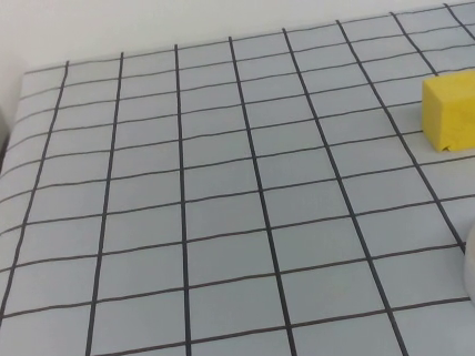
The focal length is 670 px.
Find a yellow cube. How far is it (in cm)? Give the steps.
Pixel: (460, 102)
Edges: (460, 72), (460, 149)
Span in pixels = 149 - 72 = 77 px
Physical span ≈ 5.1 cm
Distance from the camera = focal length · physical span / span in pixels = 670 · 5.1 / 77 = 44.4 cm
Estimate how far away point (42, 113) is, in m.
0.583
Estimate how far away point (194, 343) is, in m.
0.342
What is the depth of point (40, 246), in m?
0.426
